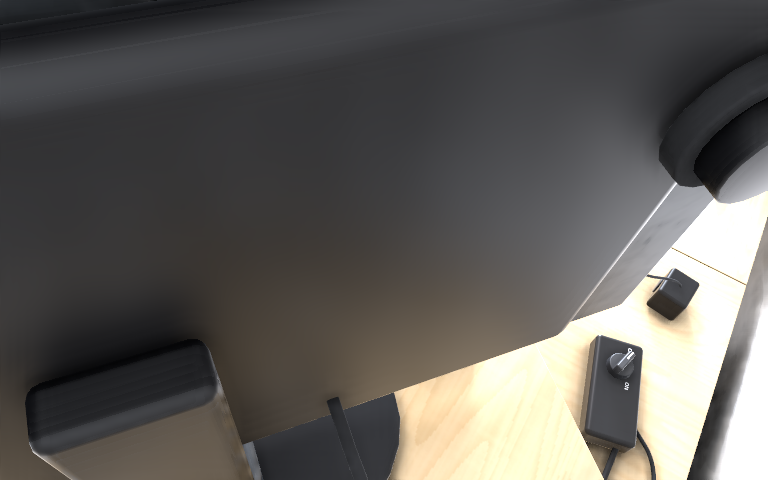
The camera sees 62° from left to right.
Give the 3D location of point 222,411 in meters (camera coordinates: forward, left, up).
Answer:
(0.232, 0.058, -0.062)

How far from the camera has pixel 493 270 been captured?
0.910 feet

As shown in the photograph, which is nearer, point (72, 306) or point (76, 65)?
point (76, 65)

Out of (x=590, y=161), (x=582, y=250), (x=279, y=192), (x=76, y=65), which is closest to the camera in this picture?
(x=76, y=65)

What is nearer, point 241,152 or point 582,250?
point 241,152

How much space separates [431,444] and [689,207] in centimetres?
24.1

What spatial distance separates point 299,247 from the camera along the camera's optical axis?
0.668 feet

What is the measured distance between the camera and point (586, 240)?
0.288 metres

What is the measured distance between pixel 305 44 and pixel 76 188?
0.062 meters

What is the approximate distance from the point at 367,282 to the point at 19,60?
0.470 feet

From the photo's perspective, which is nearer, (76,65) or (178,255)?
(76,65)

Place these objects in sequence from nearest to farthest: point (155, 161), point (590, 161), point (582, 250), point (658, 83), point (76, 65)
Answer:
1. point (76, 65)
2. point (155, 161)
3. point (658, 83)
4. point (590, 161)
5. point (582, 250)

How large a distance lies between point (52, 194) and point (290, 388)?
18.1cm

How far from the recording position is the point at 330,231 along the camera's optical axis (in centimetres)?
20.3

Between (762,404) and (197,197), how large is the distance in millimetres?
640

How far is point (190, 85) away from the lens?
136mm

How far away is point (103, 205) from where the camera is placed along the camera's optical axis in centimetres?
15.5

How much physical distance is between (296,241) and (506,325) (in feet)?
0.590

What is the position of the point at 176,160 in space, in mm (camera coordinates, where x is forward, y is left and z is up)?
(152, 49, 19)

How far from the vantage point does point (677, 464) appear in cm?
63.0

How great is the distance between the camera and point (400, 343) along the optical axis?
0.309 meters

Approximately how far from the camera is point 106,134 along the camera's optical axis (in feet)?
0.451

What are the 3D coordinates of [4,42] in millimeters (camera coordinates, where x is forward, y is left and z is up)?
(124, 73, 38)
